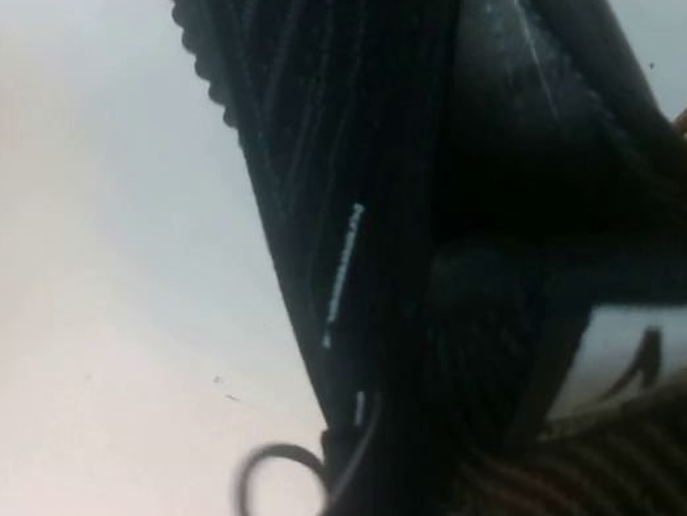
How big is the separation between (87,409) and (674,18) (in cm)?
37.7

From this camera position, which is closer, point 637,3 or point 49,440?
point 49,440

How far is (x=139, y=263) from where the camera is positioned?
397mm

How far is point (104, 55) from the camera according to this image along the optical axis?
426mm

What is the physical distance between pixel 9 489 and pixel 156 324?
101 mm

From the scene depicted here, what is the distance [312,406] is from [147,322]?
9.2 centimetres

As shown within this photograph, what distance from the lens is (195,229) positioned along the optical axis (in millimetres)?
403

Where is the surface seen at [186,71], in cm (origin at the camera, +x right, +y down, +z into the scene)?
(-8.4, -10.0, 42.6)

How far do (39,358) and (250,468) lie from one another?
11.6 cm

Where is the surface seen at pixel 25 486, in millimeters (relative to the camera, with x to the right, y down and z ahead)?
(-149, 107, 366)

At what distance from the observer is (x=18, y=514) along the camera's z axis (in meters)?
0.36

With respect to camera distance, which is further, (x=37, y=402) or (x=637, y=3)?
(x=637, y=3)

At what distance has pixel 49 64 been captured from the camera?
1.388 feet

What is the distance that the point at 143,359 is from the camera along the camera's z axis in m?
0.38

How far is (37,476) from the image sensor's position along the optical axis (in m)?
0.37

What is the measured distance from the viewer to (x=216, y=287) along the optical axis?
395mm

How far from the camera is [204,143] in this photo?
1.363ft

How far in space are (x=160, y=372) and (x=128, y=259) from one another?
0.06m

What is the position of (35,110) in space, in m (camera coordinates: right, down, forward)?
(-0.162, -0.077, 0.416)
